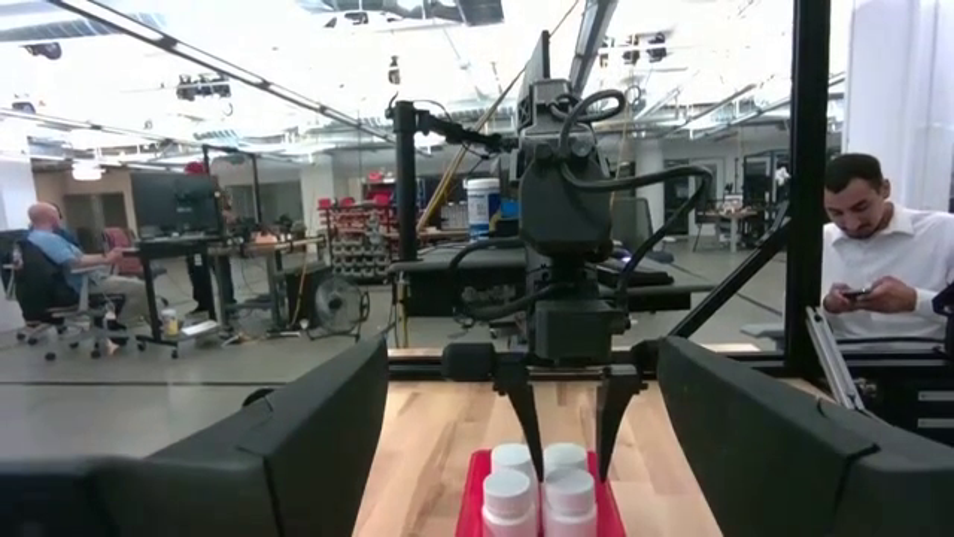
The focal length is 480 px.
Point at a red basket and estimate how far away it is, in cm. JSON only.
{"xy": [474, 504], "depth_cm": 39.8}
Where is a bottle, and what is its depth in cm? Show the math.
Location: (509, 512)
Endpoints: (483, 503), (532, 503)
Span in the image = 532 - 483 = 49 px
True span ≈ 3.7 cm
Distance from the camera = focal length · true span / span in the image = 480 · 3.7 / 49 = 36.2 cm
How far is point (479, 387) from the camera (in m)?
0.756
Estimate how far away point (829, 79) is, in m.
0.646
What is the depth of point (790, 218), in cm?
70.0
